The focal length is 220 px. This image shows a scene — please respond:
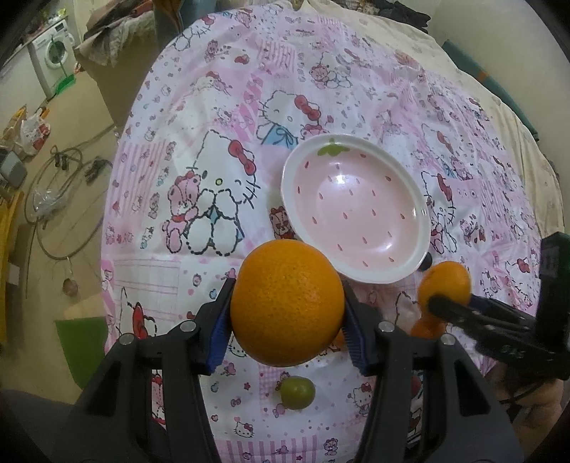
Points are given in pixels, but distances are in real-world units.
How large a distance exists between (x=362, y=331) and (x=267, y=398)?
0.139m

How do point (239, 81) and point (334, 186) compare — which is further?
point (239, 81)

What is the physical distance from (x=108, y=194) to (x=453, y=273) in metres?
0.384

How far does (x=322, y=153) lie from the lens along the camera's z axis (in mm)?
265

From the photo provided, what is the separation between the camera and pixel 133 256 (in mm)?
183

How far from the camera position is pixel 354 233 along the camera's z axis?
0.243m

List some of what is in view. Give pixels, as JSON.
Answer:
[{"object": "green mat", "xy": [82, 345]}]

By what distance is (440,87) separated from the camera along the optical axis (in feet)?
1.587

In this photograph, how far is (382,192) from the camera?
0.278m

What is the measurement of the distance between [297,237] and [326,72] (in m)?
0.359

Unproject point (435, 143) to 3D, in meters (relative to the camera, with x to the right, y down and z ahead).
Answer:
(0.307, -0.174, 0.350)

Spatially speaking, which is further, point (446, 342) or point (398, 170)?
point (398, 170)

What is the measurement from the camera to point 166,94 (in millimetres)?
251

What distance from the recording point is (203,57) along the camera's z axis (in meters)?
0.273

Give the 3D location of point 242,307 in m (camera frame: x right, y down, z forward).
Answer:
(-0.017, 0.030, 0.080)

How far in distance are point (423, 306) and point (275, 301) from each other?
162 millimetres

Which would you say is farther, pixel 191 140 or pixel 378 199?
pixel 378 199

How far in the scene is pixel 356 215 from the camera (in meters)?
0.255
